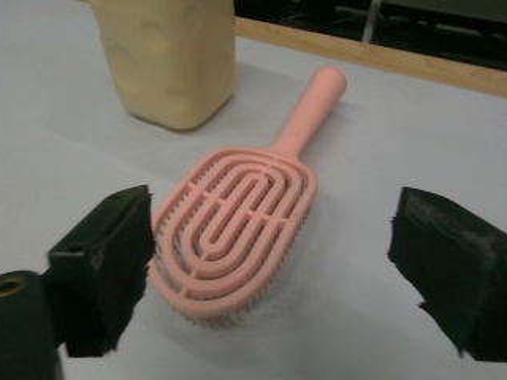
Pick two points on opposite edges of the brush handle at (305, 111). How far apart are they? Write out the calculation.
True size ≈ 2.3 cm
Endpoints: (296, 105), (322, 121)
Apparent size = √((322 - 296)² + (121 - 105)²) = 31 px
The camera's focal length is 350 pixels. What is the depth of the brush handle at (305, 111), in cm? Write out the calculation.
Distance from the camera = focal length · true size / apparent size = 350 · 2.3 / 31 = 26.0 cm
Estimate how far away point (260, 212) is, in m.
0.18
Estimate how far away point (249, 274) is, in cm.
16.3
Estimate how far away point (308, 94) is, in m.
0.27
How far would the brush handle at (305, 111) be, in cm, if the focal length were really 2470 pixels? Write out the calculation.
Distance from the camera = focal length · true size / apparent size = 2470 · 2.3 / 31 = 183.3 cm
